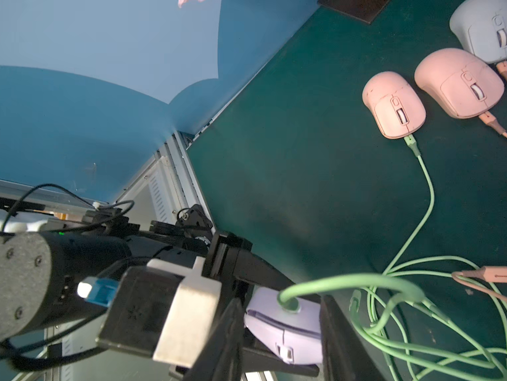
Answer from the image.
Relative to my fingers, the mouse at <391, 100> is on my right.
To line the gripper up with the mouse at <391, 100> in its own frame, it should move 6 in right and 2 in up.
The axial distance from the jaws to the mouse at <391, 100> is 11 in.
